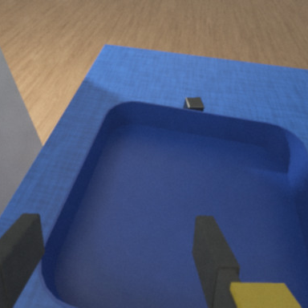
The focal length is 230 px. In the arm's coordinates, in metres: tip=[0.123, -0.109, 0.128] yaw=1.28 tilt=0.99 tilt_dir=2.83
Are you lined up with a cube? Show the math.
Cube: at (193, 103)
Where the gripper would land if lowered straight down: (123, 290)
Gap right in the picture ≈ 0.097 m
Gap up in the picture ≈ 0.259 m
Picture right, in the arm's axes = (cos(yaw), sin(yaw)) = (cos(1.28), sin(1.28)) = (0.287, 0.958)
Picture up, in the arm's axes = (-sin(yaw), cos(yaw)) = (-0.958, 0.287)
Move = gap right × picture right + gap up × picture up = 0.097 × (0.287, 0.958) + 0.259 × (-0.958, 0.287) = (-0.220, 0.167) m
Goal = tip + move = (0.123, -0.109) + (-0.220, 0.167) = (-0.097, 0.058) m
Length of the move = √((-0.220)² + 0.167²) = 0.276 m
Lined up (within 0.02 m)? 0.276 ≥ 0.02, so no
